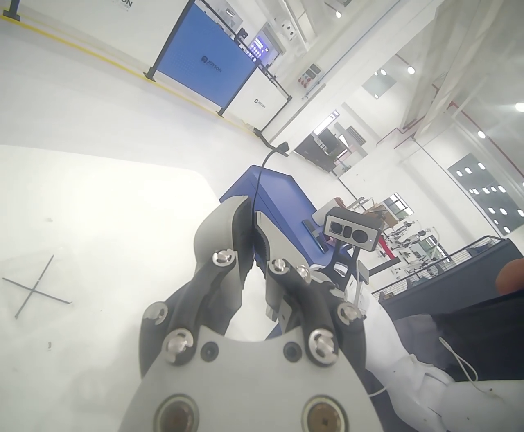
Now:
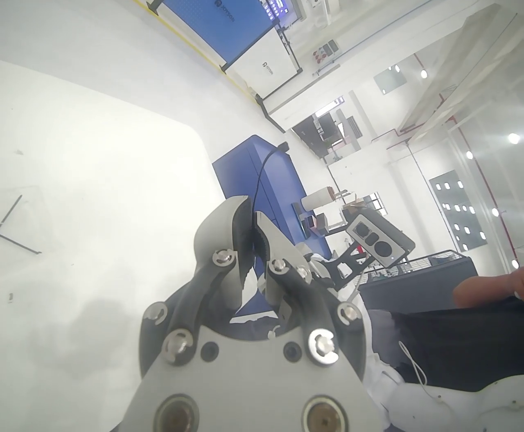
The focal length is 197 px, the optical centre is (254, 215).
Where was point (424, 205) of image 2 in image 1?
[449, 195]
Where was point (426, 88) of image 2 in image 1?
[417, 82]
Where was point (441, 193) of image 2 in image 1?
[464, 179]
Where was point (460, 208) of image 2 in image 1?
[489, 190]
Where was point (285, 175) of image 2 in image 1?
[290, 195]
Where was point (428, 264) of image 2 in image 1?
[467, 256]
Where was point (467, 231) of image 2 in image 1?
[504, 212]
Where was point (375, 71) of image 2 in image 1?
[361, 80]
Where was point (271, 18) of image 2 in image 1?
[253, 60]
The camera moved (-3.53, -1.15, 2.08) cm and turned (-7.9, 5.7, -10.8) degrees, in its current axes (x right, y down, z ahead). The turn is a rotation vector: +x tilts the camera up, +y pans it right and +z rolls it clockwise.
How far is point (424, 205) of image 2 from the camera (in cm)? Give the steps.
In image 1: (449, 195)
Lens distortion: too large to triangulate
Depth by eye ≈ 571.7 cm
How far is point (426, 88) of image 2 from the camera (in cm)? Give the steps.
In image 1: (417, 82)
Lens distortion: too large to triangulate
Depth by eye ≈ 467.4 cm
